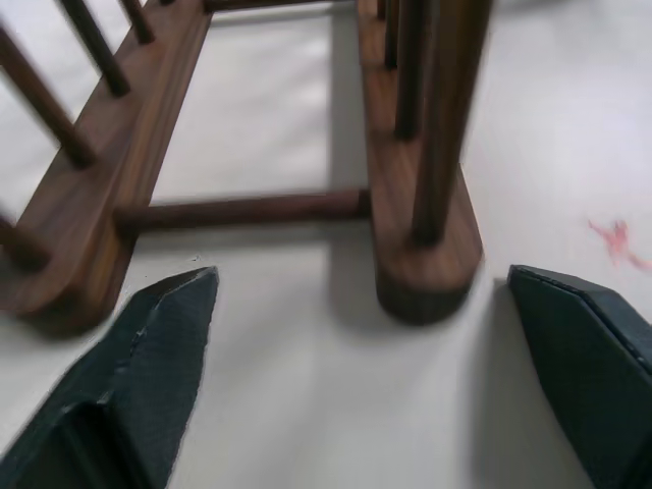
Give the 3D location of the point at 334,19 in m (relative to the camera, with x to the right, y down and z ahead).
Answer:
(0.004, -0.107, 0.189)

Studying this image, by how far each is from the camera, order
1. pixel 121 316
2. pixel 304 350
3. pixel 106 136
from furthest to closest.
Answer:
pixel 106 136
pixel 304 350
pixel 121 316

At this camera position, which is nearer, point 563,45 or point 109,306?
point 109,306

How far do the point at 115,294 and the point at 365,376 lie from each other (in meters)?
0.070

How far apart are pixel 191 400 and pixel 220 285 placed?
0.105ft

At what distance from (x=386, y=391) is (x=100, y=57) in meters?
0.138

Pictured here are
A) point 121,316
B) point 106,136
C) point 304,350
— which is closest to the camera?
point 121,316

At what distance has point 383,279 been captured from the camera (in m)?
0.093

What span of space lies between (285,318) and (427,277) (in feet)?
0.118

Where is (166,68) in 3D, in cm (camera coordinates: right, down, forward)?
(-6.2, -6.9, 15.6)

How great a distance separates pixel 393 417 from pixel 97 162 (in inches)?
4.35

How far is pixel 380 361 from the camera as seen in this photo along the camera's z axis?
0.092m

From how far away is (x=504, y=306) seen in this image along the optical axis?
9.9cm

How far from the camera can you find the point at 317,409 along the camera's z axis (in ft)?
0.283

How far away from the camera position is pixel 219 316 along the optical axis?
10.2cm

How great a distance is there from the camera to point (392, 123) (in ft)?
0.383

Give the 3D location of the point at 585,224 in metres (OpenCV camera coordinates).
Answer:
(0.071, -0.006, 0.109)

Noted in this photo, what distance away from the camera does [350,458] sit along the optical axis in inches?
3.16

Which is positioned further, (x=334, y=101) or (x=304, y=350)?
(x=334, y=101)

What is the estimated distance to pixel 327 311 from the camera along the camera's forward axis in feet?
0.329

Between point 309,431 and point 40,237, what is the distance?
85 millimetres

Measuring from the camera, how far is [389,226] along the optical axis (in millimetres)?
97
